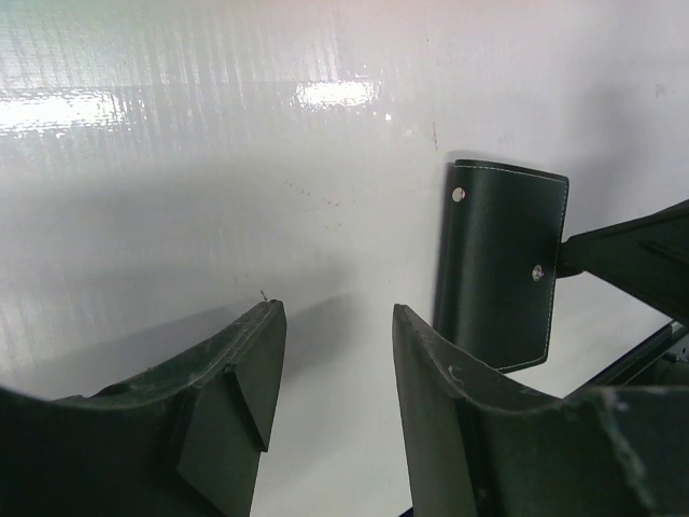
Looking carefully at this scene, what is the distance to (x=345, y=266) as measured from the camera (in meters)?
0.179

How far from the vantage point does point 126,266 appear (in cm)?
13.4

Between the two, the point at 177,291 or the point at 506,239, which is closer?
the point at 177,291

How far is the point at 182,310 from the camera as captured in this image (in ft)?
0.478

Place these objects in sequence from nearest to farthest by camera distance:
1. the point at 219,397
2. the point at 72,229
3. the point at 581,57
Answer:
the point at 219,397 < the point at 72,229 < the point at 581,57

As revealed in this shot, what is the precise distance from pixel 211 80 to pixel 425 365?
0.115 metres

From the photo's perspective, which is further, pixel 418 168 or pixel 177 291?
pixel 418 168

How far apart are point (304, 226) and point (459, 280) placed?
0.264 feet

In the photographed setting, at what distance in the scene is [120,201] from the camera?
131 millimetres

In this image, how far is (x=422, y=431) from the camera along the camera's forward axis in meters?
0.081

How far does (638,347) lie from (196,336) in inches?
14.73

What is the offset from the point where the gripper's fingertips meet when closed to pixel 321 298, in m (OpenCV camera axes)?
(-0.005, 0.000, 0.026)

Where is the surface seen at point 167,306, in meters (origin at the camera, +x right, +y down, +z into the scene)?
(-0.060, 0.016, 0.143)

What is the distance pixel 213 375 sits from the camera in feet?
0.266

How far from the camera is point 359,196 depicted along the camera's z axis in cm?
17.8

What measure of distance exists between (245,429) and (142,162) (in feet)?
0.290

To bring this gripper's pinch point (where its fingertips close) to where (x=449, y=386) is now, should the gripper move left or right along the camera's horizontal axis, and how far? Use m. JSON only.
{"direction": "right", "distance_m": 0.023}

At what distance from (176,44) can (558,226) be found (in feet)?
0.647

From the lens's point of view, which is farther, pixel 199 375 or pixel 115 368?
pixel 115 368

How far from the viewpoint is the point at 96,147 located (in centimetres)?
12.5

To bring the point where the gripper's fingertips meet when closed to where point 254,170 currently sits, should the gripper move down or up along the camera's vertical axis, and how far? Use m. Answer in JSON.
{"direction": "up", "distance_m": 0.048}

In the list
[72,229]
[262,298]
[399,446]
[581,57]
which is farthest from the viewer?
[581,57]

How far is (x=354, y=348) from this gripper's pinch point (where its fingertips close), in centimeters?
4.7

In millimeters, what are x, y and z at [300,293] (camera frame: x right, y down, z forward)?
(-18, 14, 170)

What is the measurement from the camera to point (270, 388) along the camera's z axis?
12.5 cm

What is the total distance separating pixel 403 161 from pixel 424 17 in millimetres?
62

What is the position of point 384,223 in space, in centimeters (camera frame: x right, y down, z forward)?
(1.7, -1.6, 18.7)
